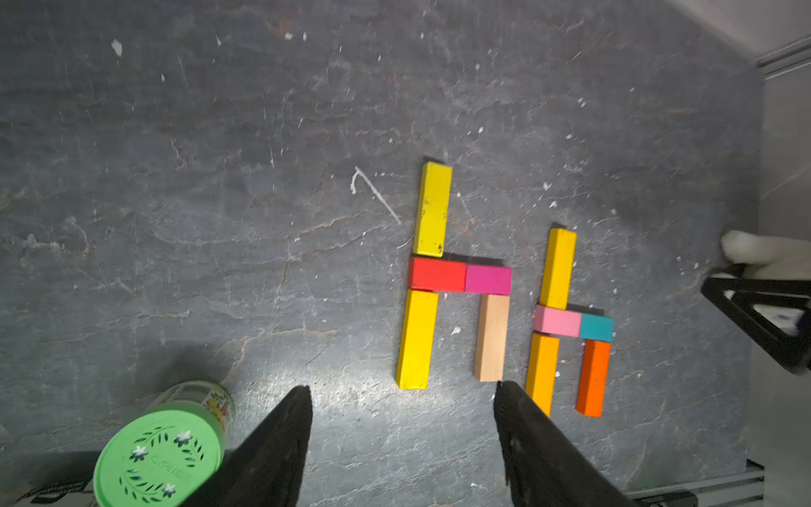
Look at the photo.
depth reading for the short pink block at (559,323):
33.9 centimetres
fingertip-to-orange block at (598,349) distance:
37.2 centimetres
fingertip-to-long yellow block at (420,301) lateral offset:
right by 1.6 centimetres
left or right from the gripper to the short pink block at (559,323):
right
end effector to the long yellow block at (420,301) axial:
16.4 centimetres
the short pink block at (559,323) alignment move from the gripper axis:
right by 18.5 centimetres, down by 14.4 centimetres
